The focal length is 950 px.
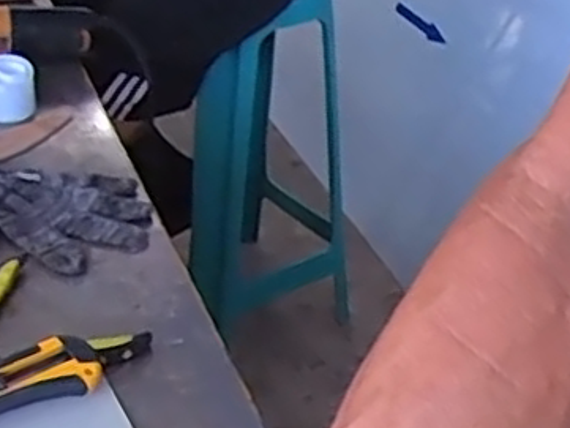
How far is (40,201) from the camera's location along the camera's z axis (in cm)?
78.0

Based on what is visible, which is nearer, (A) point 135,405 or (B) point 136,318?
(A) point 135,405

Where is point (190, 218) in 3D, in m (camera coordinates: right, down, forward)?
(-0.166, 0.008, 1.663)

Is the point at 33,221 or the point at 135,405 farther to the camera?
the point at 33,221

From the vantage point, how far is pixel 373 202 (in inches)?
83.70

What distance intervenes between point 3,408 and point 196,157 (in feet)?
3.43

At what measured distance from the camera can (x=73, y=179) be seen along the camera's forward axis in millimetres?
817

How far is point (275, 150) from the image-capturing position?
241.8 cm

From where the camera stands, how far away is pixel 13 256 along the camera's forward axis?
0.71 metres

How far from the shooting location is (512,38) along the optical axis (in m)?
2.71

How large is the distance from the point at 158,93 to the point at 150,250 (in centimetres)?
66.4

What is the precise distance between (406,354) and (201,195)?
136.0cm

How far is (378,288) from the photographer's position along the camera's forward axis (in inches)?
75.23

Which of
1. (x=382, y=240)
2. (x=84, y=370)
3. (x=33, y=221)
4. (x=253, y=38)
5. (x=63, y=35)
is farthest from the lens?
(x=382, y=240)

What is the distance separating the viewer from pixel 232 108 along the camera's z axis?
5.164ft

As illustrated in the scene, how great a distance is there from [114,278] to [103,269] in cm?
1.4

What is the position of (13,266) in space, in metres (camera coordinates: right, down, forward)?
(-0.200, 0.039, 0.693)

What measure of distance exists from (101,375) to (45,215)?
0.695 ft

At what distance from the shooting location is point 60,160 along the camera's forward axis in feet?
2.77

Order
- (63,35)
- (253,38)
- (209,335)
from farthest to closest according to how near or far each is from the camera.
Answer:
(253,38) > (63,35) > (209,335)

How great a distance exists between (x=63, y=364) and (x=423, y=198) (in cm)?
170.4

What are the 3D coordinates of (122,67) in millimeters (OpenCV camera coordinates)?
(-230, -208, 1328)
